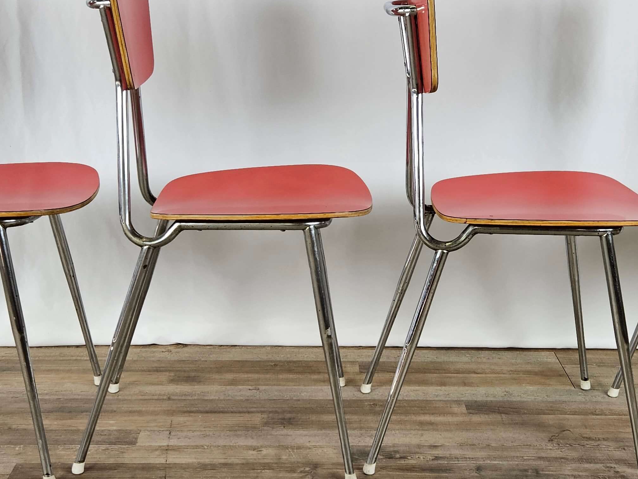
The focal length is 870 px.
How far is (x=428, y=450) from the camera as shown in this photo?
177cm

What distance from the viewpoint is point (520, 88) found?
2154 millimetres

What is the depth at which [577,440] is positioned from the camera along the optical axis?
5.92 ft

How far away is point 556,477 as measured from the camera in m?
1.67

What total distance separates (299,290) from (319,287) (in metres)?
0.69

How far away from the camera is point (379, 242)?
89.4 inches

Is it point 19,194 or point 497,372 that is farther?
point 497,372

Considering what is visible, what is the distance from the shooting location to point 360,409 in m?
1.96

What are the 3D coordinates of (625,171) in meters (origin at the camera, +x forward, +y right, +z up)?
(2.20, 0.79, 0.17)

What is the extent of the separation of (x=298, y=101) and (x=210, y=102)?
8.8 inches

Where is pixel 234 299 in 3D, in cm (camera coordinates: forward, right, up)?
(232, -22, -15)

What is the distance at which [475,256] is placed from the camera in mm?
2273

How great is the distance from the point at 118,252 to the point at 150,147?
29 centimetres

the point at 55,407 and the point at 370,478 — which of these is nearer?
the point at 370,478

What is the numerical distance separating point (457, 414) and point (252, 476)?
1.61 feet

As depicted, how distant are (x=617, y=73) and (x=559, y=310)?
25.0 inches

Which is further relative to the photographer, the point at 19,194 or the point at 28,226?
the point at 28,226

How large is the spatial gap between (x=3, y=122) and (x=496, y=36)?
4.13 feet

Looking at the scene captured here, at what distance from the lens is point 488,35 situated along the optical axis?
2.12 metres

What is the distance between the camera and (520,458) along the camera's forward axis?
1.74 meters

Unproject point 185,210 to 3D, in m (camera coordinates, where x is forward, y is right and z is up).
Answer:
(1.54, -0.24, 0.05)
